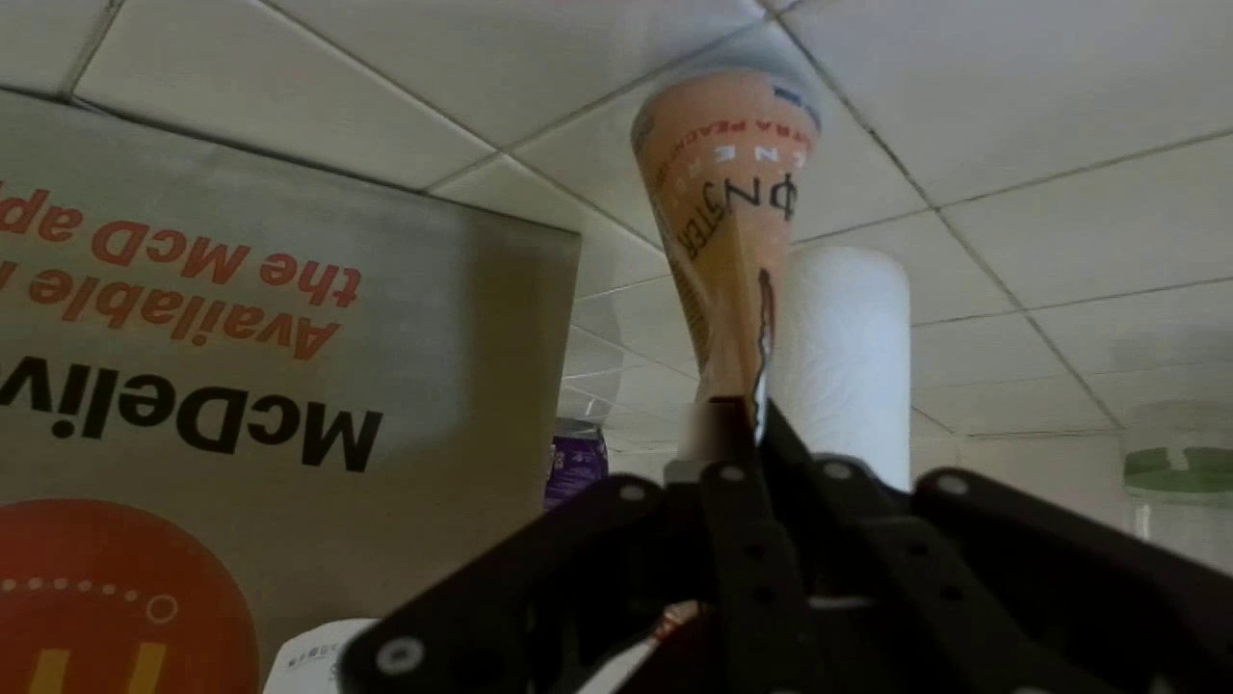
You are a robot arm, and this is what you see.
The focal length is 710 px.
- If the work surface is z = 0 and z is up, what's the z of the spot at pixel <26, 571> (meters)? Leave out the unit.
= 0.162
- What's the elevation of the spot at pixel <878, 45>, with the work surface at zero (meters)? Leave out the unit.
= 0.000
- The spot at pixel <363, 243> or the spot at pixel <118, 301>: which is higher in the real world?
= spot at pixel <118, 301>
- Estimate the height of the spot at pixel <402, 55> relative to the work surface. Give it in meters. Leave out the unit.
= 0.000
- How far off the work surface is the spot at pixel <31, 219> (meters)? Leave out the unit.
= 0.048
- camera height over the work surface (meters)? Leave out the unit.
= 0.143
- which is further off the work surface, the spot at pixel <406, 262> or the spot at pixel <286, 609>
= spot at pixel <286, 609>
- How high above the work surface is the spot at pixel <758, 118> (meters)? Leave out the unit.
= 0.024
